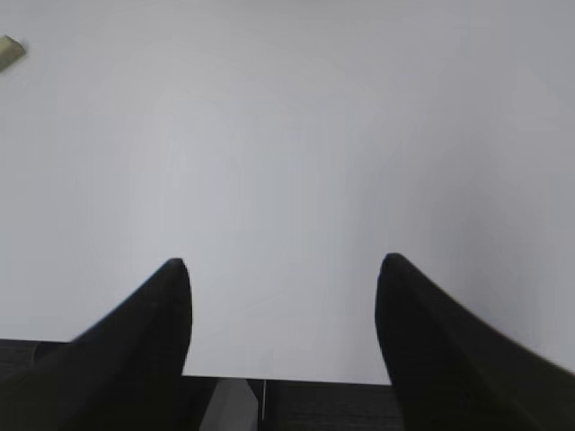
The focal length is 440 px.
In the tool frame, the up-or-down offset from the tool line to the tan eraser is 0.032 m up.
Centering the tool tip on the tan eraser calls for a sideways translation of 0.232 m to the left.
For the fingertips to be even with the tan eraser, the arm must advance 0.312 m.
